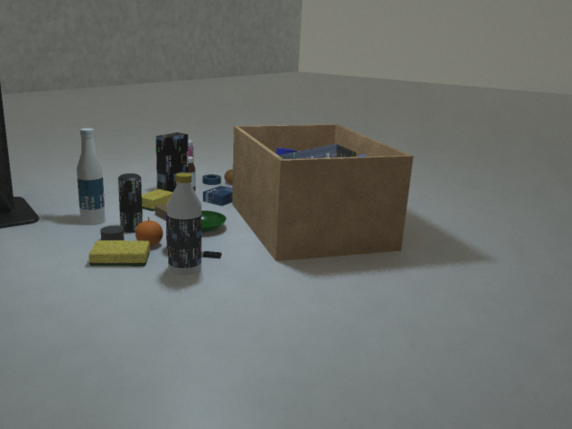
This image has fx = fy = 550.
The 3D distance between the box near <218, 196> and the bottle near <90, 181> comes to 35.9 cm.
The actual distance between the cylinder near <112, 233> and the point at <91, 216> is close to 14.5 cm.
From the lens, the cylinder near <112, 233> is about 119.5 cm away.
Judging by eye, the bottle near <90, 181> is 127.8 cm from the camera.
